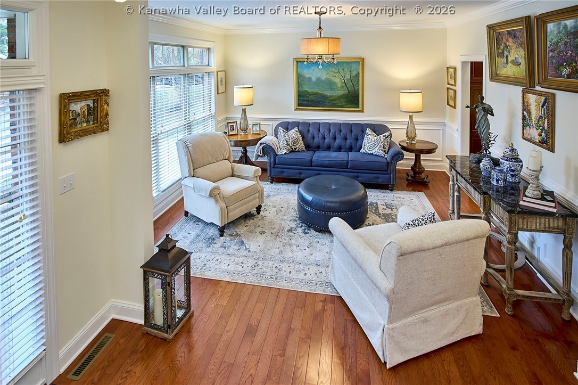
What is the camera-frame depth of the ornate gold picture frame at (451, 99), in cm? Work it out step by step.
Edges: (451, 88), (451, 107)
Physical size across the view: about 33.4 cm
Apparent size = 107 - 88 = 19 px
Focal length: about 270 px
Distance = focal length * physical size / apparent size = 270 * 33.4 / 19 = 474.6 cm
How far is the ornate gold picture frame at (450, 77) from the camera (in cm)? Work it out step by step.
Edges: (451, 66), (451, 86)
Physical size across the view: about 32.8 cm
Apparent size = 86 - 66 = 20 px
Distance = focal length * physical size / apparent size = 270 * 32.8 / 20 = 442.8 cm
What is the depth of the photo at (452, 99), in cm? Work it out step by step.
Edges: (451, 88), (451, 108)
Physical size across the view: about 33.6 cm
Apparent size = 108 - 88 = 20 px
Distance = focal length * physical size / apparent size = 270 * 33.6 / 20 = 453.6 cm
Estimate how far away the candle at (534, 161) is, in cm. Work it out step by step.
Edges: (534, 149), (534, 170)
Physical size across the view: about 16.9 cm
Apparent size = 170 - 149 = 21 px
Distance = focal length * physical size / apparent size = 270 * 16.9 / 21 = 217.3 cm
